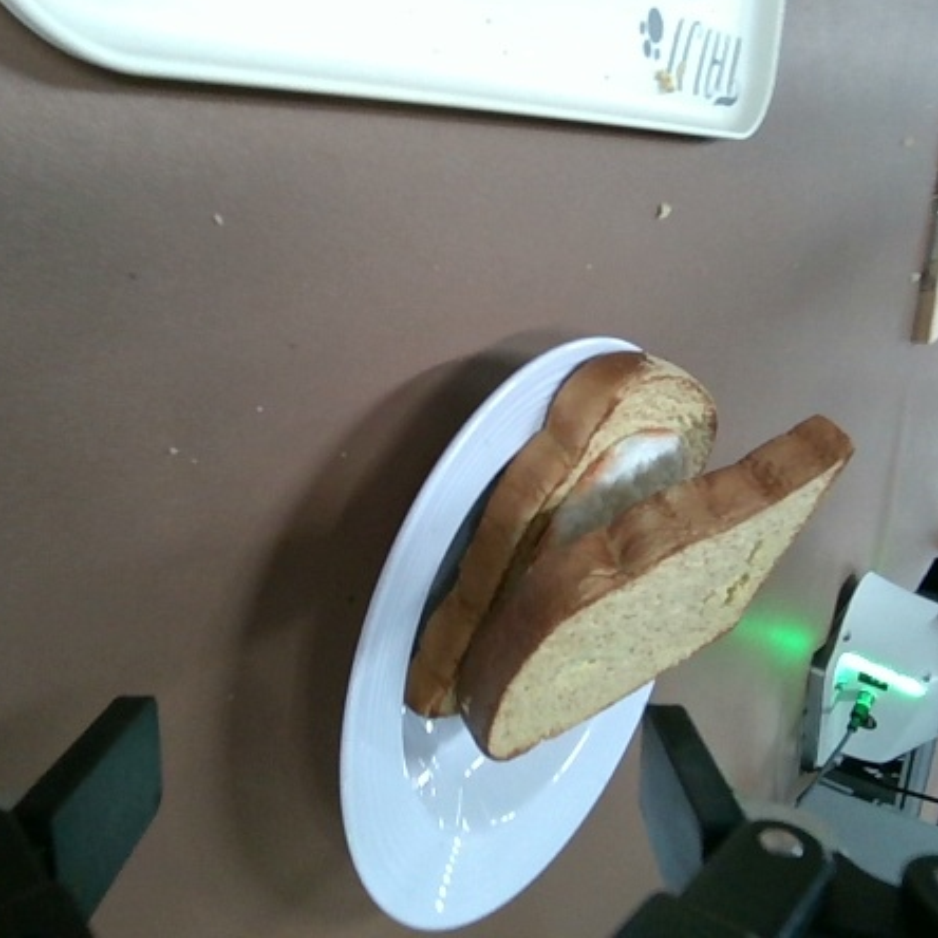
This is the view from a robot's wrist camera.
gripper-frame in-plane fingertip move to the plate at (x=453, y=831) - right 0.010 meters / down 0.090 meters
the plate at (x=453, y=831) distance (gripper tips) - 0.152 meters
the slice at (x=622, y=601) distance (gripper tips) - 0.100 meters
